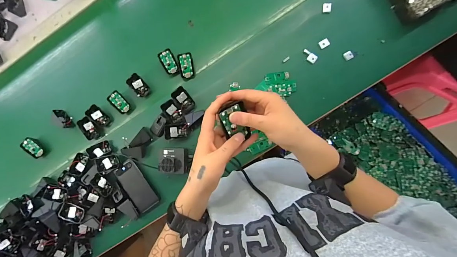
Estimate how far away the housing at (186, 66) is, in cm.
70.1
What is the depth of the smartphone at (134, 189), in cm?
69.3
